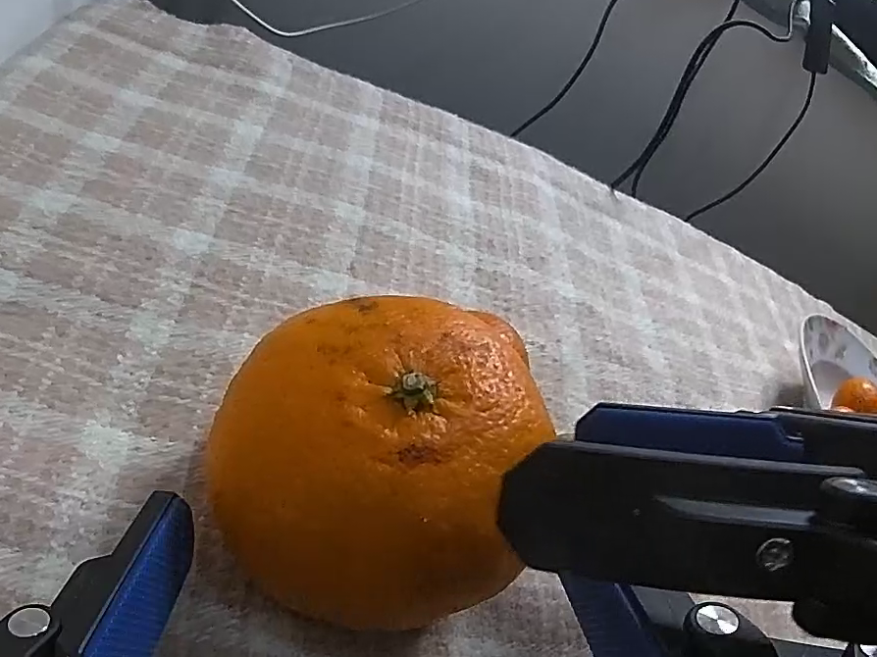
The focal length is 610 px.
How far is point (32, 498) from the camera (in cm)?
11.8
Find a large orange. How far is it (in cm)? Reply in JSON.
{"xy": [365, 434], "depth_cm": 10.3}
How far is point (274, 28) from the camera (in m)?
0.422
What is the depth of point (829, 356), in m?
0.292
